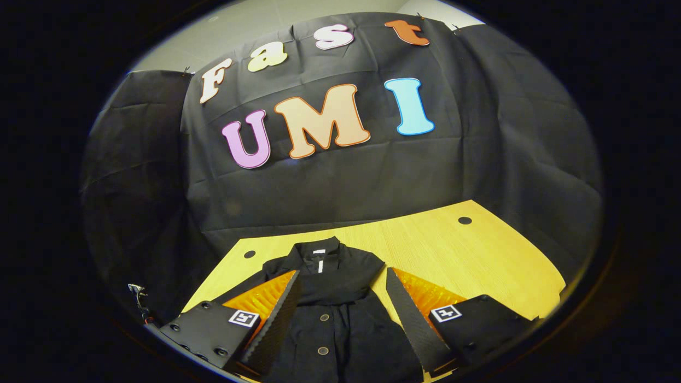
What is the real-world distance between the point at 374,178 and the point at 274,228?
1.903 ft

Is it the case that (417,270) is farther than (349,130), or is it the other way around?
(349,130)

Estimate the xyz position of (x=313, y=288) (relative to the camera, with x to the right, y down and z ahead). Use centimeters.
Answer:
(-6.6, 26.5, 37.6)

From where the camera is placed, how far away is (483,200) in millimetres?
713

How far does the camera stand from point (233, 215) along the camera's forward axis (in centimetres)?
88.6

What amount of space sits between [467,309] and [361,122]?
0.778 metres

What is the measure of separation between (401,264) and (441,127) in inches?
26.00

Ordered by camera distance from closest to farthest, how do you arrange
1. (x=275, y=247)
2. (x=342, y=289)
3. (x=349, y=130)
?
(x=342, y=289) < (x=275, y=247) < (x=349, y=130)

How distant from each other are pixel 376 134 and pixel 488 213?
1.984 ft

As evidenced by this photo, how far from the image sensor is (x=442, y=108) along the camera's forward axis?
631 millimetres

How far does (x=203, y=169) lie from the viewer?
2.713 ft

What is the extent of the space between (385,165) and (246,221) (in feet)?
2.592

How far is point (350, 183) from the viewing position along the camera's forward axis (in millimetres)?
795

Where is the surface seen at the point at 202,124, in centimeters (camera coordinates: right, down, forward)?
(-80.1, -47.9, 75.9)

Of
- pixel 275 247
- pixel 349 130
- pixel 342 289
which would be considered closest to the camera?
pixel 342 289

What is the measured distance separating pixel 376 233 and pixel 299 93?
0.745m

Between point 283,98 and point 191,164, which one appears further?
point 191,164

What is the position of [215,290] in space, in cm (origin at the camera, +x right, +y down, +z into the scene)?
(-39.6, 33.8, 37.4)

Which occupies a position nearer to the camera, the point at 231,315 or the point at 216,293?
the point at 231,315

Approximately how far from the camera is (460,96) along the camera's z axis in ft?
1.913

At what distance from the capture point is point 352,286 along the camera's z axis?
0.360 m

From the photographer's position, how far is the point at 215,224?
0.902 meters

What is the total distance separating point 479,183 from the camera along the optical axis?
695 millimetres
